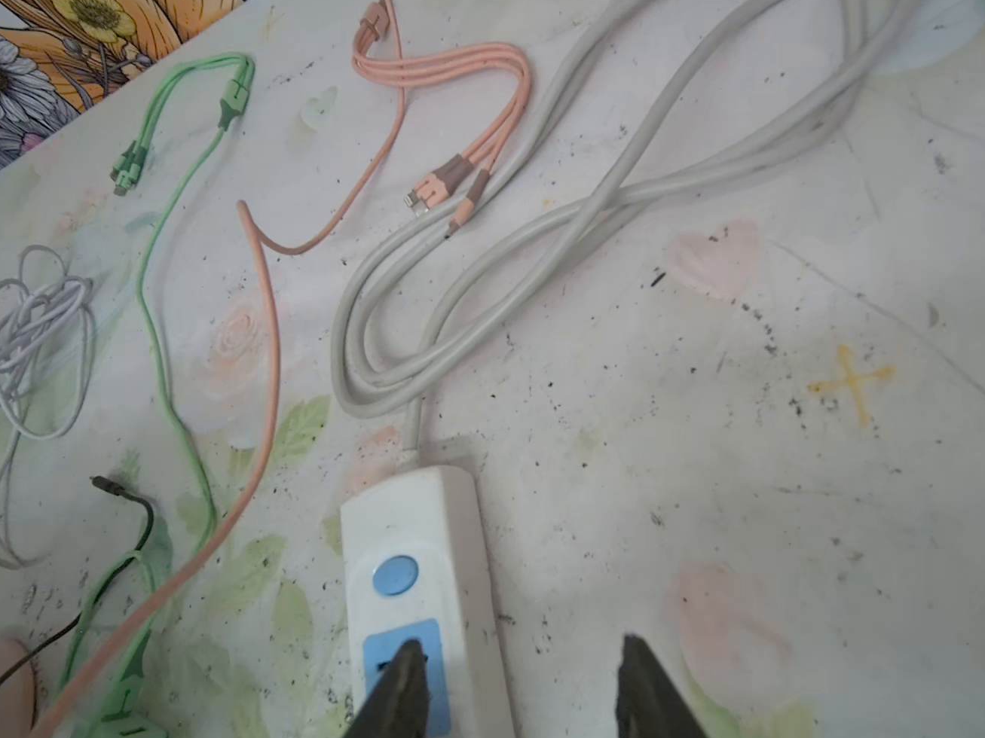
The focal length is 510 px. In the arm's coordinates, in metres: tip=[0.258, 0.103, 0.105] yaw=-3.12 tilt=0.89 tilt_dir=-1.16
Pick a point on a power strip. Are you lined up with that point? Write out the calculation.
Power strip: at (453, 524)
Going straight down, the gripper lands at: (635, 616)
Error right in the picture ≈ -0.060 m
Error up in the picture ≈ 0.029 m
Picture right, in the arm's axes = (cos(yaw), sin(yaw)) = (cos(-3.12), sin(-3.12)) = (-1.000, -0.022)
Picture up, in the arm's axes = (-sin(yaw), cos(yaw)) = (0.022, -1.000)
Move = error right × picture right + error up × picture up = -0.060 × (-1.000, -0.022) + 0.029 × (0.022, -1.000) = (0.061, -0.028) m
Target = tip + move = (0.258, 0.103) + (0.061, -0.028) = (0.319, 0.075) m
Length of the move = √(0.061² + (-0.028)²) = 0.067 m
Lined up (within 0.02 m)? 0.067 ≥ 0.02, so no
